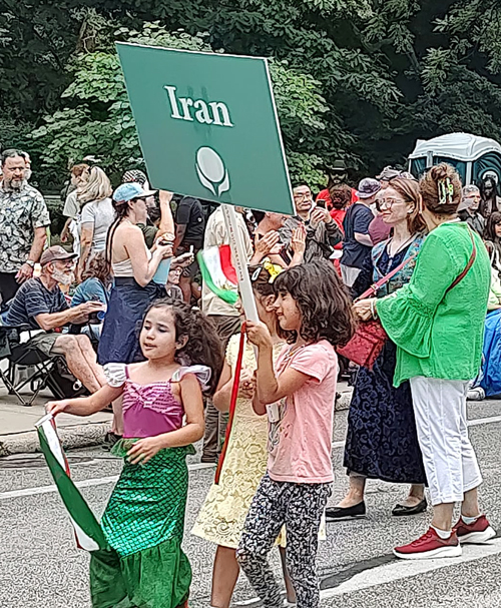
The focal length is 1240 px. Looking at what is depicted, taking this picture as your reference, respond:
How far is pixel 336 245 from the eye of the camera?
12.7m

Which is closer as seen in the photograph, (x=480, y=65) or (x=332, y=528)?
(x=332, y=528)

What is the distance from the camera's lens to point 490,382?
38.1 feet

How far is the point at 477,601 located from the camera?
5453 mm

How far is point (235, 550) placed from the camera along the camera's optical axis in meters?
4.87

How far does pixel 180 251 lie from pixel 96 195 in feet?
3.45

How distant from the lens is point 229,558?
498 cm

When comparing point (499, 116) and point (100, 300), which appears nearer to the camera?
point (100, 300)

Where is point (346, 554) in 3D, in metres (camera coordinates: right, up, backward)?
(0.48, -1.25, -6.18)

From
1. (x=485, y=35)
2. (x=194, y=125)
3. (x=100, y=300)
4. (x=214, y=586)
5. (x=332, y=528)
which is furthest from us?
(x=485, y=35)

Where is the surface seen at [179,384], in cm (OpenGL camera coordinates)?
(-27, -30, -467)

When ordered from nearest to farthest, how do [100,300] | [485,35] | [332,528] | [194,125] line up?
[194,125] → [332,528] → [100,300] → [485,35]

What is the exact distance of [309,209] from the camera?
485 inches

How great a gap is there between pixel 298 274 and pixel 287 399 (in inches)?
19.2

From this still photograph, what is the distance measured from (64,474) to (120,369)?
57 centimetres

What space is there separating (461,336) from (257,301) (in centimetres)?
152

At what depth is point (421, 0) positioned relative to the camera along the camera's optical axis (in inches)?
1073

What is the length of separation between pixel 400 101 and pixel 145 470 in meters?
23.6

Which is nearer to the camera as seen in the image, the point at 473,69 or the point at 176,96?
the point at 176,96

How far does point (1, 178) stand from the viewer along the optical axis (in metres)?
11.8

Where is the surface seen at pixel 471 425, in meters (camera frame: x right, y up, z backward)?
(1.76, -0.97, -9.85)

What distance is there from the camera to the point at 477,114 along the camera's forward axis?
26.8m

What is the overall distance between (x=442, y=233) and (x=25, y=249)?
6386 millimetres
